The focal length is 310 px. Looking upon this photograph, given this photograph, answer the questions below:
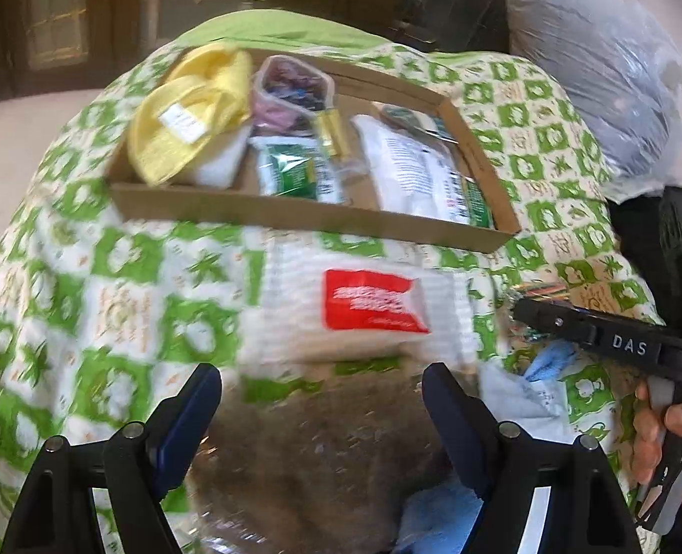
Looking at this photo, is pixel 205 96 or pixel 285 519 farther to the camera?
pixel 205 96

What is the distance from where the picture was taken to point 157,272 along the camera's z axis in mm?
148

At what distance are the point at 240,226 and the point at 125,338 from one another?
96 mm

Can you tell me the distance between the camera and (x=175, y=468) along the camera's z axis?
0.201 feet

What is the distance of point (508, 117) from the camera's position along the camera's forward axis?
31.1 centimetres

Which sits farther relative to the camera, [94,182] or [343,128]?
[343,128]

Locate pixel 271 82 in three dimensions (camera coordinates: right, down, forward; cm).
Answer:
(-5.6, -16.4, 21.7)

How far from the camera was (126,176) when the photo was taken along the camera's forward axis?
0.482 feet

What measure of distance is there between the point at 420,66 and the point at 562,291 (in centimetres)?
31.7

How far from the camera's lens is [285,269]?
176 millimetres

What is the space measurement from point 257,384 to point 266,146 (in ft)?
0.532

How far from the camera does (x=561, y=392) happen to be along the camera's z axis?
0.172m

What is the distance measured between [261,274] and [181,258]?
0.156ft

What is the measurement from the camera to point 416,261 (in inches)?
8.55

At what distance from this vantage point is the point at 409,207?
0.227 m

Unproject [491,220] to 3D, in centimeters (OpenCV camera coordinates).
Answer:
(13.4, -5.1, 24.7)

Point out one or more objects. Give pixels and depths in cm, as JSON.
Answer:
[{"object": "blue cloth", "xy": [436, 526], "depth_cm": 10.5}]

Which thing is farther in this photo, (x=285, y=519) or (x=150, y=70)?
(x=150, y=70)
